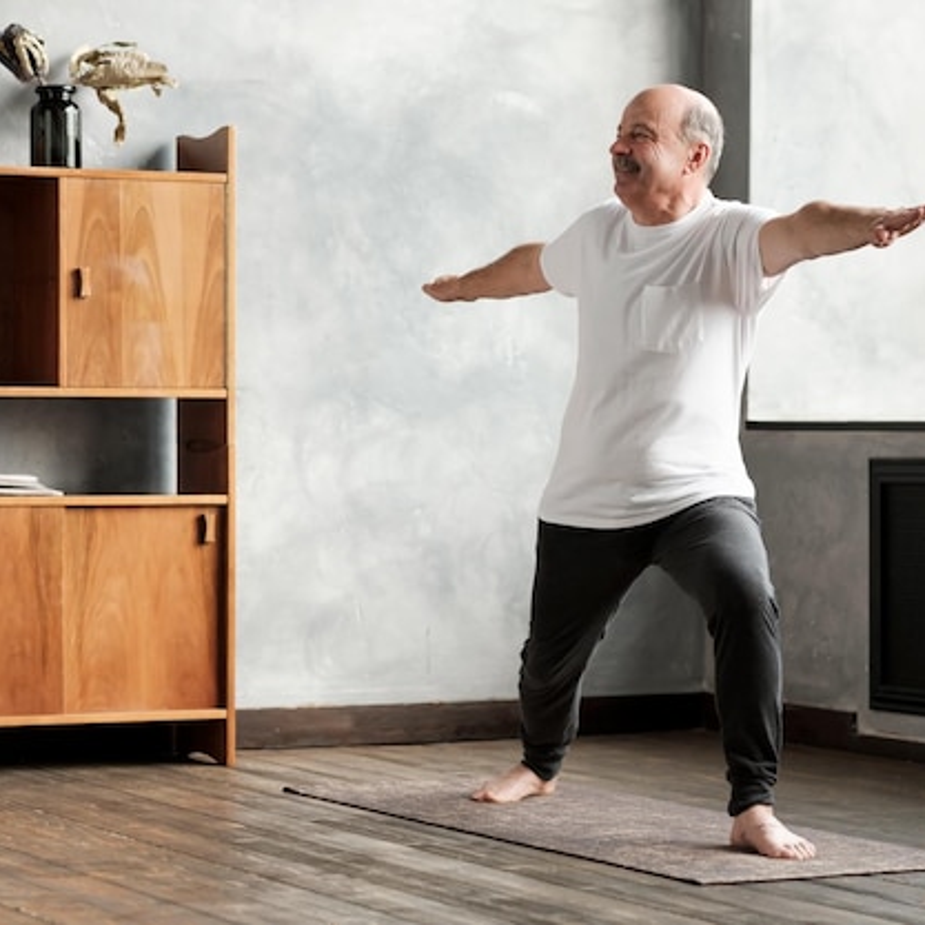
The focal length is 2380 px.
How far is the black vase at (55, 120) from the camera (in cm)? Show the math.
Opposite edges: (56, 84), (55, 167)
True size: about 19.9 cm
Size in pixels = sqrt((56 - 55)^2 + (167 - 84)^2) = 83 px
Distance from the camera = focal length * true size / size in pixels = 2380 * 19.9 / 83 = 570.6 cm
